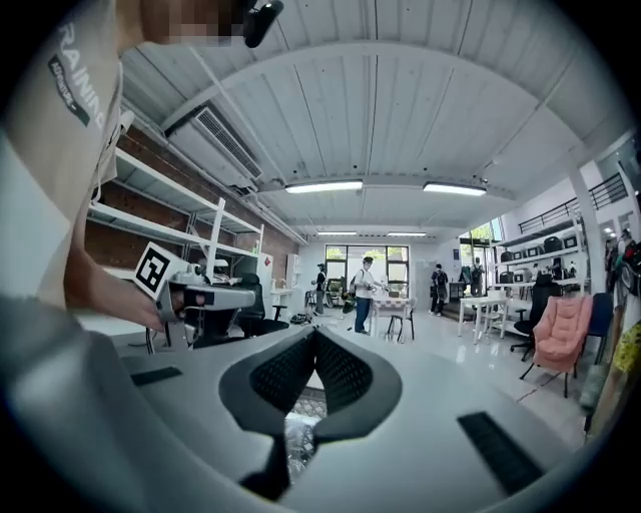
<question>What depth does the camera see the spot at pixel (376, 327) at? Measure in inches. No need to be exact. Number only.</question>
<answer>99</answer>
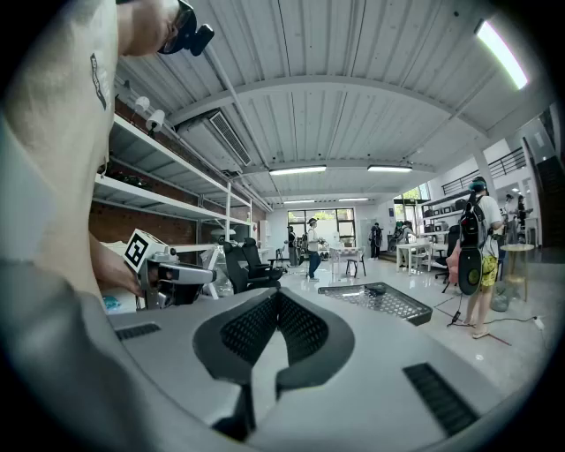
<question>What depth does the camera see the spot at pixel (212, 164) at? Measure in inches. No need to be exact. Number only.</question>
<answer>90</answer>
